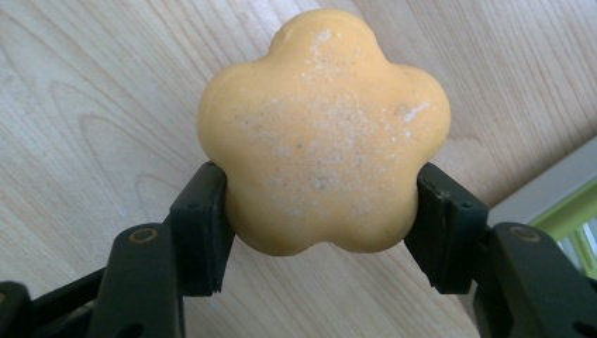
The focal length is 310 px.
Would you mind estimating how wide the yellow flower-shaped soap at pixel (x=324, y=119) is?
~2 inches.
